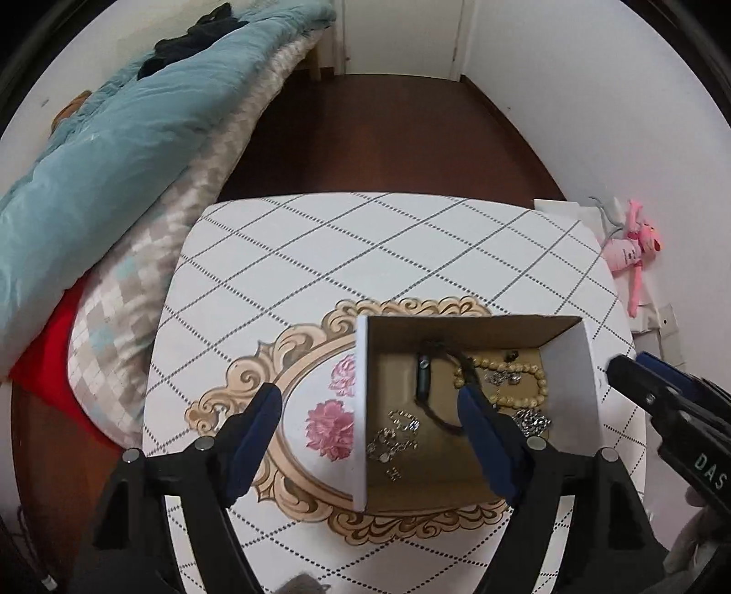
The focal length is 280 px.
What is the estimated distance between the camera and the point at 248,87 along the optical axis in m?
0.423

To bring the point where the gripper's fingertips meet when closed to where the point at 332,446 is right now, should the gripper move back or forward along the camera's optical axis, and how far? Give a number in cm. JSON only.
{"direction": "forward", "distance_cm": 6.8}

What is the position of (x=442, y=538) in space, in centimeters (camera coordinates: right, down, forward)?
(6.1, 18.4, 16.4)

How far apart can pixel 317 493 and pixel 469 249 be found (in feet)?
0.887

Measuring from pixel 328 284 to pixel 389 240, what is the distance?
0.259 feet

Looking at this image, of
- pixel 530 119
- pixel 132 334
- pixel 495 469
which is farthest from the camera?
pixel 530 119

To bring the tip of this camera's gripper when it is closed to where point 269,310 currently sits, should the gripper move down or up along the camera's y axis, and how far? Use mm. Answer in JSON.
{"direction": "up", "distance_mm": 35}

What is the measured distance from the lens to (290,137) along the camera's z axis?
1.073 m

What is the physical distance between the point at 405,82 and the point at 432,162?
104.1 cm

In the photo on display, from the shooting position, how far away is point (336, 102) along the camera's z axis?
124.2cm

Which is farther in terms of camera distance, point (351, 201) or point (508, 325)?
point (351, 201)

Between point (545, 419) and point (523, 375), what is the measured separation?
1.83 inches

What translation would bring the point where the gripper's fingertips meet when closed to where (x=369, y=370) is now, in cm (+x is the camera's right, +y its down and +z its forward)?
(0.2, 1.3, 9.0)

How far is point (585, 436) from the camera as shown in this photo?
0.488 ft

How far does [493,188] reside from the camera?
0.966 metres

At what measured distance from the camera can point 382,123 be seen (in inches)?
44.73

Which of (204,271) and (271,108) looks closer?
(204,271)

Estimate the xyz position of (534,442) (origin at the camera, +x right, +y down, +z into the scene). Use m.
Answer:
(0.050, 0.040, 0.066)

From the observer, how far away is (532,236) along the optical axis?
0.291 metres

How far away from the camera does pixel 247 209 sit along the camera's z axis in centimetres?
29.6

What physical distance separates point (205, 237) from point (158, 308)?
0.347 feet

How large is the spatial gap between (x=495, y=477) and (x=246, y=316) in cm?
23.3

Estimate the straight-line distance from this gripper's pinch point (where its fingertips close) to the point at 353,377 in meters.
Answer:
0.093

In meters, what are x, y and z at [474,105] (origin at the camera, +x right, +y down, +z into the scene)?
(0.663, -1.277, 1.312)

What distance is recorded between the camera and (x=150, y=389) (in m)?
0.205

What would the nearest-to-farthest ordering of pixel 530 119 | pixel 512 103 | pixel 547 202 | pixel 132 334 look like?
pixel 132 334, pixel 547 202, pixel 530 119, pixel 512 103
